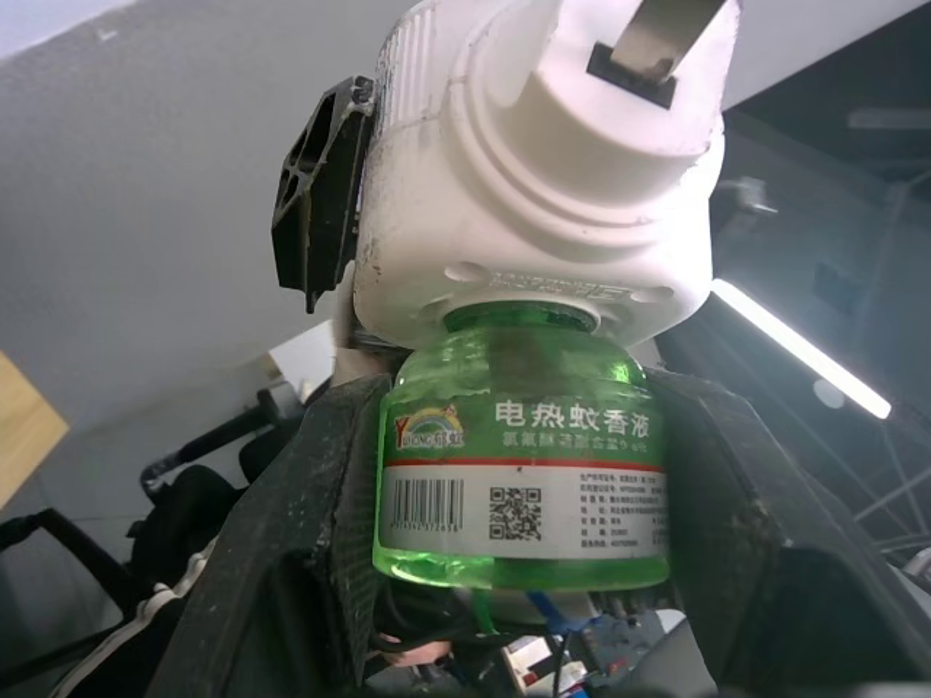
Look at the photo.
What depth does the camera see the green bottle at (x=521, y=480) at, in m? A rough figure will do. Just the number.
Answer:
0.07
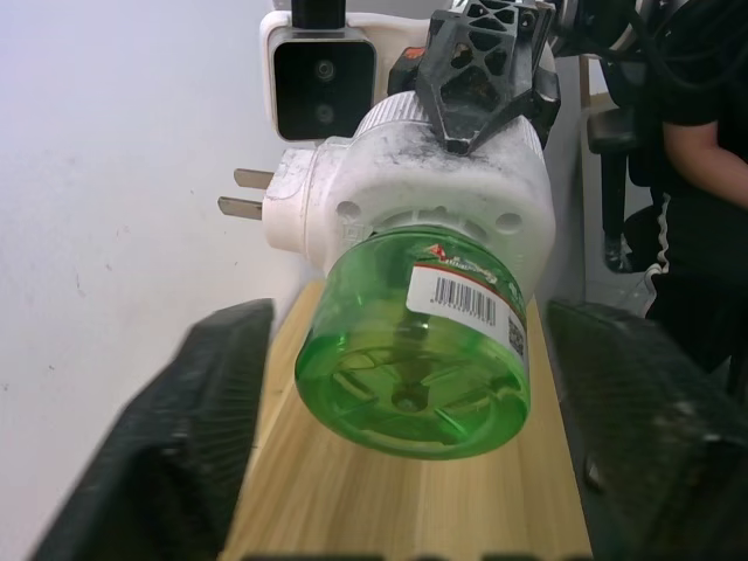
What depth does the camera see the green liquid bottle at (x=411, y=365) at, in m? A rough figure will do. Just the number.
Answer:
0.08
